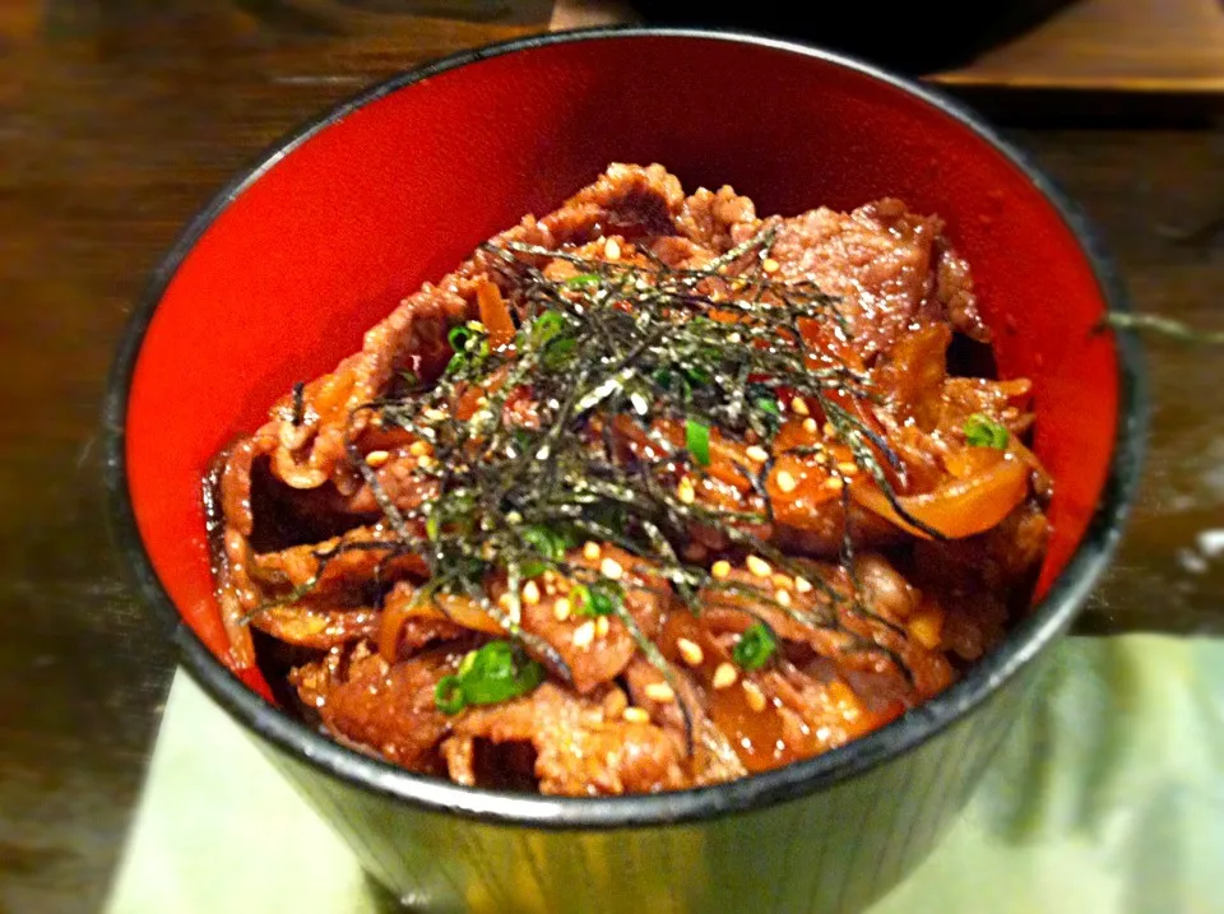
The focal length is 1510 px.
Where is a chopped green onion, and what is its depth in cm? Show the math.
Pixel: (488, 678)
Edge pixels: (434, 697), (536, 662)
Apparent span = sqrt((536 - 434)^2 + (697 - 662)^2) = 108 px
Physical span ≈ 1.5 cm
Depth = focal length * physical span / apparent span = 1510 * 1.5 / 108 = 21.0 cm
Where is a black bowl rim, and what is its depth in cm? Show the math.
Pixel: (692, 798)
Edge pixels: (119, 546), (1136, 485)
Apparent span = sqrt((1136 - 119)^2 + (546 - 485)^2) = 1019 px
Physical span ≈ 12.4 cm
Depth = focal length * physical span / apparent span = 1510 * 12.4 / 1019 = 18.4 cm
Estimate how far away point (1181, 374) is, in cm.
30.6
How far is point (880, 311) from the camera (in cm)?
25.5
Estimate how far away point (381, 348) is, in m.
0.256
